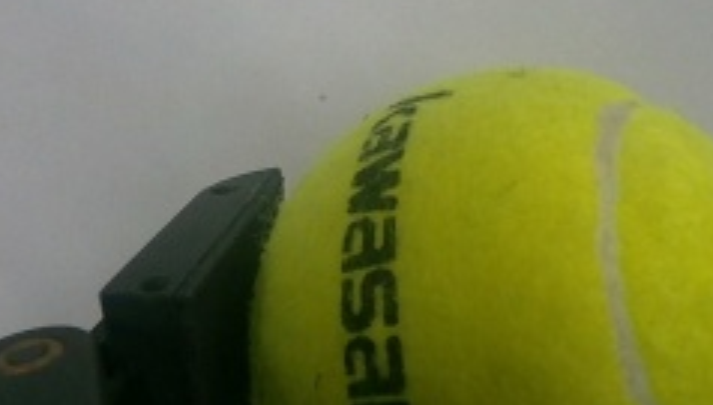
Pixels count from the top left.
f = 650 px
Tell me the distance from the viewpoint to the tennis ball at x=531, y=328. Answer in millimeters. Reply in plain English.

It's about 58 mm away.

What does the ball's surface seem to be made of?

It seems to be made of fuzzy felt.

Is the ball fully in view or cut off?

The ball is cut off by the edge of the photo.

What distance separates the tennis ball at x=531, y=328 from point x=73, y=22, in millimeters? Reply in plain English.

Close to 101 mm.

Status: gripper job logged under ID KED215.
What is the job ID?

The job ID is KED215.

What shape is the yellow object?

It is round, like a sphere.

